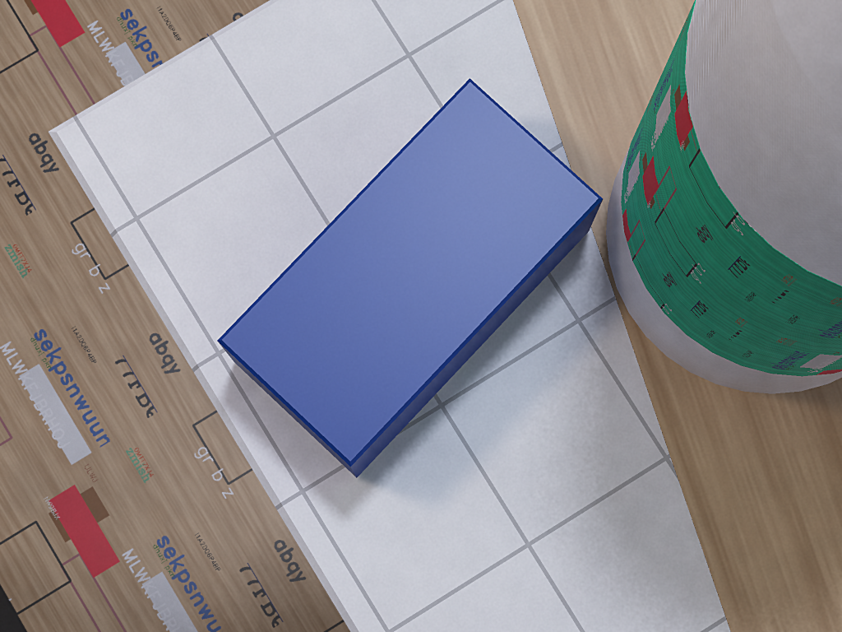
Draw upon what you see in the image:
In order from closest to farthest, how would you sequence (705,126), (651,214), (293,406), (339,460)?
(705,126)
(651,214)
(293,406)
(339,460)

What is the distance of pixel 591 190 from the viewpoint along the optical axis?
0.463 m

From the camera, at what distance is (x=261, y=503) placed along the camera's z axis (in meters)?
1.257

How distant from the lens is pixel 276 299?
45.9cm

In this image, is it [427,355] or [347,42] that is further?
[347,42]

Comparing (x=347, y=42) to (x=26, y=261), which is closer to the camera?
(x=347, y=42)

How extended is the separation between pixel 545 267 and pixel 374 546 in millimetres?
87

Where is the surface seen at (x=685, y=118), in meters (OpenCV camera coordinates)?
(0.051, -0.038, 0.355)

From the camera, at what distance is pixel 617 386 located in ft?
1.635

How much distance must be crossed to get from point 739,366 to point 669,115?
10.6cm

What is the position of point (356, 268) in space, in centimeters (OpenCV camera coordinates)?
(-1.6, -1.2, 46.0)

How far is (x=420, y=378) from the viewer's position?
0.455 meters

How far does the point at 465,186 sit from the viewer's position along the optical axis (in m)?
0.463

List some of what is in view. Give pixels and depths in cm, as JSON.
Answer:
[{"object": "block", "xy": [412, 277], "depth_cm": 45.9}]

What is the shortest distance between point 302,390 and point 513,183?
74 mm

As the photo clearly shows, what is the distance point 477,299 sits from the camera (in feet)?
1.504

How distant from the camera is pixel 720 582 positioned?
490 mm

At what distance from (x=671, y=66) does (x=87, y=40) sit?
3.228ft
